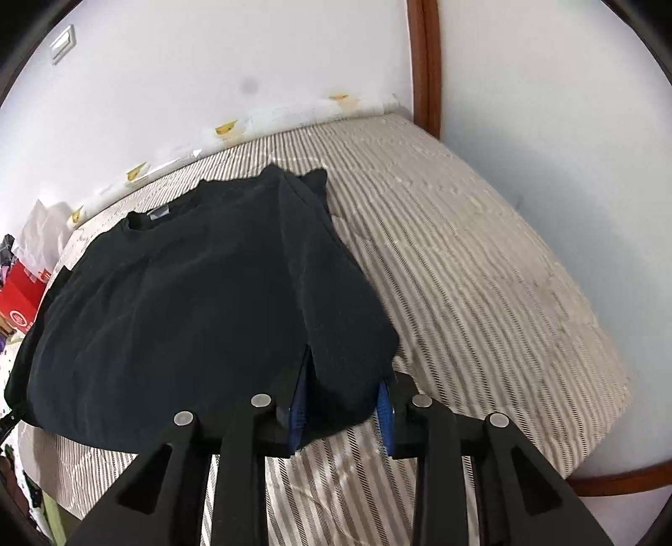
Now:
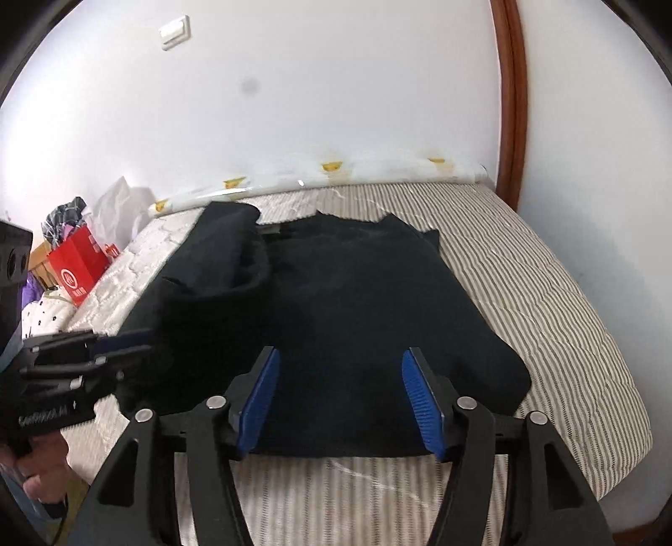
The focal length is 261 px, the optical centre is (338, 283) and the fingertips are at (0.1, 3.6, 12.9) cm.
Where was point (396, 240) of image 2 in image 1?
[270, 193]
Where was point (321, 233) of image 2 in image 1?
[199, 204]
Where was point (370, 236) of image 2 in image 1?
[245, 195]
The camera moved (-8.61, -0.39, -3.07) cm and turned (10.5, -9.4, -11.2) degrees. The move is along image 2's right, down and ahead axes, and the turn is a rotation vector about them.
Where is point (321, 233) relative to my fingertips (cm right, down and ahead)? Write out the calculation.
In image 1: (199, 204)
Lens distortion: too large to triangulate
Estimated depth ≈ 36.6 cm
Right of the camera = (x − centre x) × depth / focal length = (321 − 338) × 36.6 / 261 = -2.4 cm
Down from the camera = (y − centre y) × depth / focal length = (233 − 283) × 36.6 / 261 = -7.0 cm
From the fingertips = (right, down, depth) − fingertips = (-2.4, -7.0, 36.6) − (0.1, 3.6, 12.9) = (-2.5, -10.6, 23.7) cm
Between the fingers? no
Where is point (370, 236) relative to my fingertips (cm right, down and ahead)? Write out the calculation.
In image 1: (245, 195)
Lens distortion: too large to triangulate
Estimated depth ≈ 33.4 cm
Right of the camera = (x − centre x) × depth / focal length = (370 − 338) × 33.4 / 261 = 4.1 cm
Down from the camera = (y − centre y) × depth / focal length = (236 − 283) × 33.4 / 261 = -6.0 cm
From the fingertips = (right, down, depth) − fingertips = (4.1, -6.0, 33.4) − (0.1, 3.6, 12.9) = (4.0, -9.6, 20.5) cm
Between the fingers? no
